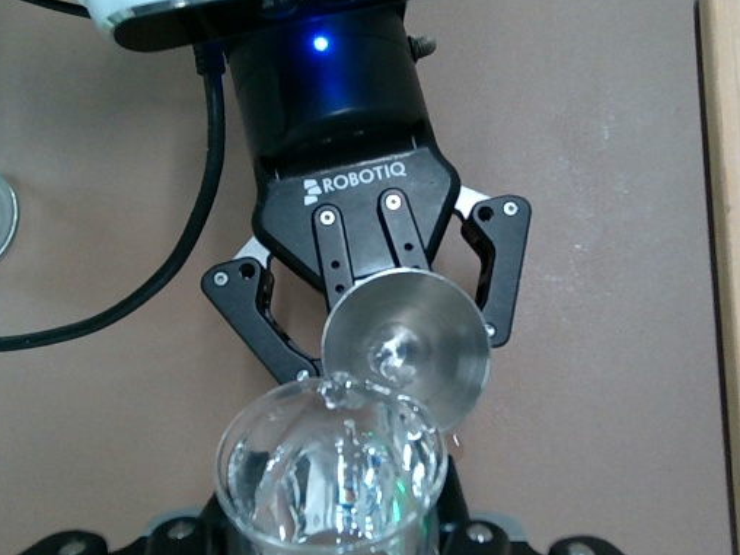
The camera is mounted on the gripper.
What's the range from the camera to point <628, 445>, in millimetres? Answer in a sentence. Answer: The camera is 271 millimetres from point <628, 445>.
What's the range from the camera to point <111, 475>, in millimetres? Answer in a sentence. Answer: The camera is 321 millimetres from point <111, 475>.
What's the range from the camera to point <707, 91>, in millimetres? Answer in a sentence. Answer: The camera is 286 millimetres from point <707, 91>.
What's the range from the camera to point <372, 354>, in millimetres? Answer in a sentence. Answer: The camera is 172 millimetres from point <372, 354>.
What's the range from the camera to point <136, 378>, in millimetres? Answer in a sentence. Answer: The camera is 328 millimetres from point <136, 378>.
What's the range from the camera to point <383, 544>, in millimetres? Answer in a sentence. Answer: The camera is 119 millimetres from point <383, 544>.
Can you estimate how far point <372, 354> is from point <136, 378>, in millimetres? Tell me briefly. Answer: Straight line: 210 millimetres.
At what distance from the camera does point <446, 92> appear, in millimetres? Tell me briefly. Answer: Looks like 321 millimetres.
